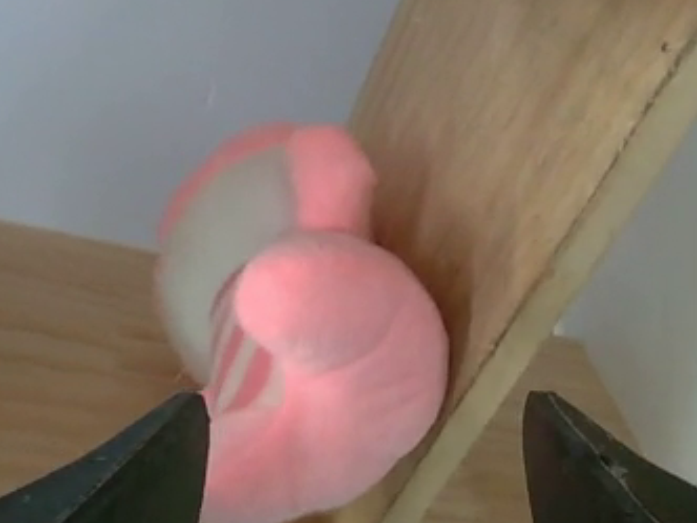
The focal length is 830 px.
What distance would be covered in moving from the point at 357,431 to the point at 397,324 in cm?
4.1

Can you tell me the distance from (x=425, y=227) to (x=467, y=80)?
0.056 metres

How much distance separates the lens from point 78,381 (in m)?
0.357

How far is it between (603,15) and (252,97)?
1.350 ft

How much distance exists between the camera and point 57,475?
10.1cm

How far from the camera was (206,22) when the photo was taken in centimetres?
60.9

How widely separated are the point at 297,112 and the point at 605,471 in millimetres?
547

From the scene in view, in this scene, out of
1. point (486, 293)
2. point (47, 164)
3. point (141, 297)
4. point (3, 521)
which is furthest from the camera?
point (47, 164)

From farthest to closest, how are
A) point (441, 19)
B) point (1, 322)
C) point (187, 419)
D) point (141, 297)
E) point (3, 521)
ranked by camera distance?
point (141, 297), point (1, 322), point (441, 19), point (187, 419), point (3, 521)

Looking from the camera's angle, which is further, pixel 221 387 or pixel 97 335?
pixel 97 335

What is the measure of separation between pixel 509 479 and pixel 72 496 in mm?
344

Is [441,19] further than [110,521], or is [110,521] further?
[441,19]

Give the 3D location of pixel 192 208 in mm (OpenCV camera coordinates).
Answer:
(-62, -21, 331)

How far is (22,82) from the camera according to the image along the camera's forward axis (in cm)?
54.4

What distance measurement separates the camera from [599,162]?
0.221 meters

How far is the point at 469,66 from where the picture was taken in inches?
11.99

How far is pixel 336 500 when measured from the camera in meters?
0.288

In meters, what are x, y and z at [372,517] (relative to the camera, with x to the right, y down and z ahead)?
(0.009, 0.095, 0.301)

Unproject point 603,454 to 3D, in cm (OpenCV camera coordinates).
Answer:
(3.4, 2.6, 10.8)

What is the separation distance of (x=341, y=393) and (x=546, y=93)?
0.112 metres

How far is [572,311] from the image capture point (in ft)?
1.845

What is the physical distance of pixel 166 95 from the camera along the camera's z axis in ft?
1.927

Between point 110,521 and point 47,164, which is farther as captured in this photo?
point 47,164
